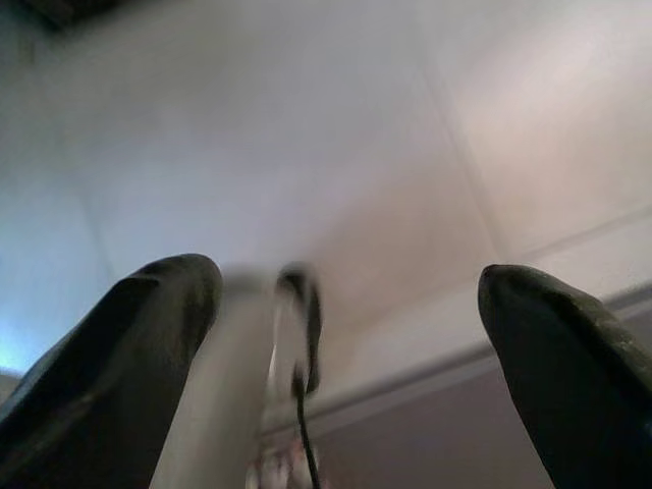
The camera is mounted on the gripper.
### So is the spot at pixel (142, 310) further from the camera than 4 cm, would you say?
yes

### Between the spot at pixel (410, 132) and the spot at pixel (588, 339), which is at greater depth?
the spot at pixel (410, 132)

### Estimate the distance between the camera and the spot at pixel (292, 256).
62.2 cm

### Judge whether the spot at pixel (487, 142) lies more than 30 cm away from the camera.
yes

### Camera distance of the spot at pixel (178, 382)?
8.2 cm

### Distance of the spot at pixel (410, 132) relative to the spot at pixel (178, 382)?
56.9 cm

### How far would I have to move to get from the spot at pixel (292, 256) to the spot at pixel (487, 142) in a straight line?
32.5 cm

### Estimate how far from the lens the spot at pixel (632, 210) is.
56.3 cm

